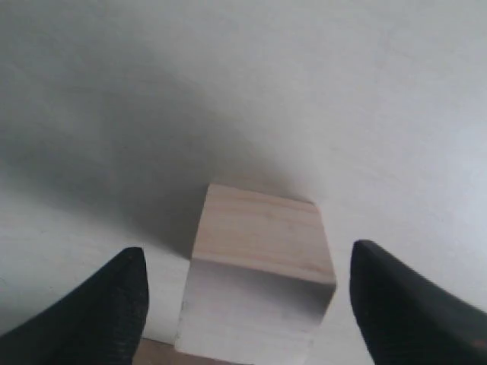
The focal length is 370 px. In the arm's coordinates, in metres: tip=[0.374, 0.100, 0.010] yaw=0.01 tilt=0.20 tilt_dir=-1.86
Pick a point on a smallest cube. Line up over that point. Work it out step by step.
Smallest cube: pixel (262, 232)
Where the gripper would land: (247, 273)
Offset right in the picture ≈ 0.004 m
Offset up in the picture ≈ 0.015 m
Picture right, in the arm's axes = (cos(yaw), sin(yaw)) = (cos(0.01), sin(0.01)) = (1.000, 0.010)
Picture up, in the arm's axes = (-sin(yaw), cos(yaw)) = (-0.010, 1.000)
Move = offset right × picture right + offset up × picture up = 0.004 × (1.000, 0.010) + 0.015 × (-0.010, 1.000) = (0.004, 0.015) m
Target = tip + move = (0.374, 0.100) + (0.004, 0.015) = (0.378, 0.115) m
Distance to move = √(0.004² + 0.015²) = 0.016 m
Lined up already (within 0.02 m)? 0.016 < 0.02, so yes
